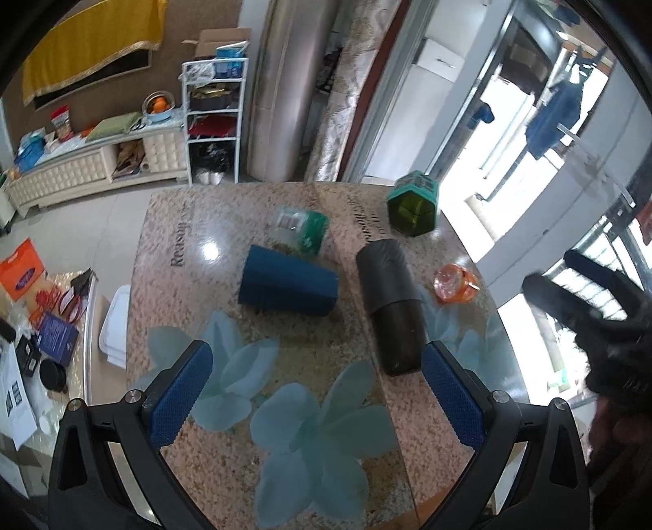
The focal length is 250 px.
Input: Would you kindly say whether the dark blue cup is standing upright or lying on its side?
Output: The dark blue cup is lying on its side.
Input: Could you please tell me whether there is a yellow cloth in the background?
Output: Yes, a yellow cloth is hanging at the upper left.
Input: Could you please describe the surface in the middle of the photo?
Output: It is a speckled, pinkish-beige stone-look tabletop decorated with pale blue flowers.
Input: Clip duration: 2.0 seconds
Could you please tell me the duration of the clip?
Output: 2.0 seconds
Input: Looking at this photo, what's the depth of the dark blue cup located at (287, 286)? A rough figure will do. Use a full sentence.
Output: From the viewpoint of this photo, the dark blue cup located at (287, 286) is 286 mm away.
Input: Is the small orange container located at (454, 283) further back in the scene than point (454, 153)?
Output: no
